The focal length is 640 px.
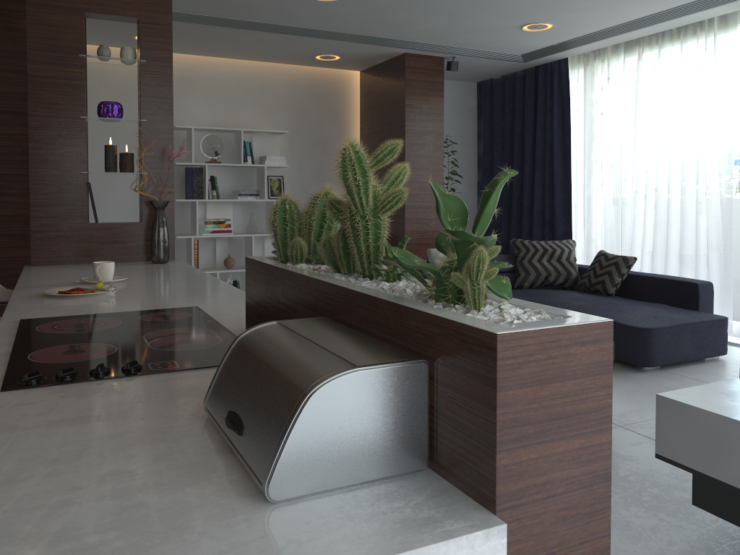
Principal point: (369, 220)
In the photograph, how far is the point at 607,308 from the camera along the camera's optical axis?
457 cm

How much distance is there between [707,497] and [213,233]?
17.0 ft

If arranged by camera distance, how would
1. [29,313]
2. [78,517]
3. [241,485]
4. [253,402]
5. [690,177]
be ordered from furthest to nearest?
[690,177]
[29,313]
[253,402]
[241,485]
[78,517]

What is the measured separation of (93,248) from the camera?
3.44m

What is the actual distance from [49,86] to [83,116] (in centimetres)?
22

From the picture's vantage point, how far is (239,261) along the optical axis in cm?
681

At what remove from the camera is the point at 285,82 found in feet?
22.9

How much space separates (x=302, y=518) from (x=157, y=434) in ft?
1.14

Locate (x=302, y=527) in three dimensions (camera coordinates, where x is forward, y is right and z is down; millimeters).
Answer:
(684, -72, 328)

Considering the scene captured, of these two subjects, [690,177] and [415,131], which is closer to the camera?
[690,177]

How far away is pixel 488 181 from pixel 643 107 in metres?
2.32

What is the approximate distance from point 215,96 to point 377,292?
19.8 ft

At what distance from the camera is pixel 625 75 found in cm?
600

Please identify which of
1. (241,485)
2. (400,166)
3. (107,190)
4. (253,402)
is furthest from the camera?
(107,190)

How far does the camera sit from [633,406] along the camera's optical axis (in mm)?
3415

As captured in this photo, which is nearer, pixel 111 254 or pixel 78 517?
pixel 78 517

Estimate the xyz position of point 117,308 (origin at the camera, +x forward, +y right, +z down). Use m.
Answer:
(2.04, -0.81, 0.28)

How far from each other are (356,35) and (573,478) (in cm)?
522

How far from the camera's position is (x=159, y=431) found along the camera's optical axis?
966 millimetres

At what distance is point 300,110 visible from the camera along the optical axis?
7.06m

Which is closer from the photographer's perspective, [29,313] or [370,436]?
[370,436]

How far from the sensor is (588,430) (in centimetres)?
77

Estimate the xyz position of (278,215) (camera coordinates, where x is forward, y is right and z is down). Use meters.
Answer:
(1.47, -0.21, -0.01)
